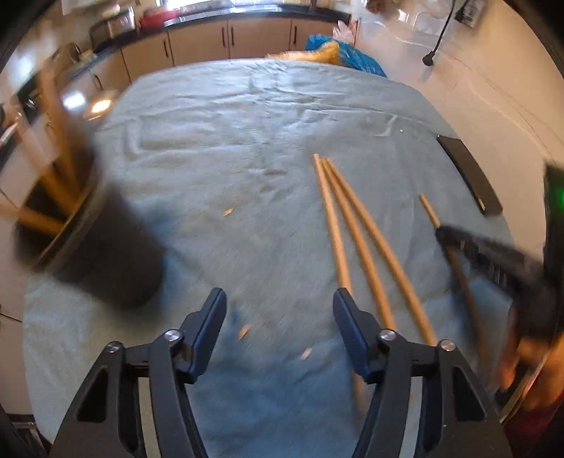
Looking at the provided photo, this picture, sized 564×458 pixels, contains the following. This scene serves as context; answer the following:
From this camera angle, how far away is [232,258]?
0.532 ft

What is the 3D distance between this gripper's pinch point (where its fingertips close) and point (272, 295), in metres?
0.023

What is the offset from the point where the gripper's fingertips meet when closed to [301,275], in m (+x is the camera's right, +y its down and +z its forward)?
(0.016, -0.005, 0.030)

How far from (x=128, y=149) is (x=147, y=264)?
19.1 cm

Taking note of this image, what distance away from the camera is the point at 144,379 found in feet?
0.362

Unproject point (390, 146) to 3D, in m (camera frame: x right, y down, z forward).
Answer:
(0.147, -0.120, 0.245)

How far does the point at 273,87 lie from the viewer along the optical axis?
0.291 meters

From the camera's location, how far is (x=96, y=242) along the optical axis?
75mm

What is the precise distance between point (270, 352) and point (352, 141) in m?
0.244

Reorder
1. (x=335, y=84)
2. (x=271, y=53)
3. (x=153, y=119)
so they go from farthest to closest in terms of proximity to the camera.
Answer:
(x=271, y=53) > (x=335, y=84) > (x=153, y=119)

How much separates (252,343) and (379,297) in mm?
102

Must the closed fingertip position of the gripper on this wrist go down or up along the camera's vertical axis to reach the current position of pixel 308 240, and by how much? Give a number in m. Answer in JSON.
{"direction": "up", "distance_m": 0.031}

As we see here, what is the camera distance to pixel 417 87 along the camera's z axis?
489mm

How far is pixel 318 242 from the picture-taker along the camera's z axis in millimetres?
174

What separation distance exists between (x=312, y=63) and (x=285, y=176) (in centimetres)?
37.6

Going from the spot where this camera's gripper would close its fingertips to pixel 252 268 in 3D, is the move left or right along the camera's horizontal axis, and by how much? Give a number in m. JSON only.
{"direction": "left", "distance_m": 0.020}

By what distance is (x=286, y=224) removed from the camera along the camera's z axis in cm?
17.9

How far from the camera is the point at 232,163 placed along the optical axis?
20.6 cm

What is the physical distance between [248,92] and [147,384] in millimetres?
378

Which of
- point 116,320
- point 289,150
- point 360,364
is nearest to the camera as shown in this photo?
point 360,364

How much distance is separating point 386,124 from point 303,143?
159 mm

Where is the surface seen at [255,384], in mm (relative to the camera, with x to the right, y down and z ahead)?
(-17, 101, 121)

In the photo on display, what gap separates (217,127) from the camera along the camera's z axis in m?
0.233

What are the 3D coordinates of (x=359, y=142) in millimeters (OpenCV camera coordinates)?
(98, -117, 240)

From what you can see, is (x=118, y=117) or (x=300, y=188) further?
(x=118, y=117)

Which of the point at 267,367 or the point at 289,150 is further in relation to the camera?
the point at 289,150

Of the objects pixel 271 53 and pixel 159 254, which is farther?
pixel 271 53
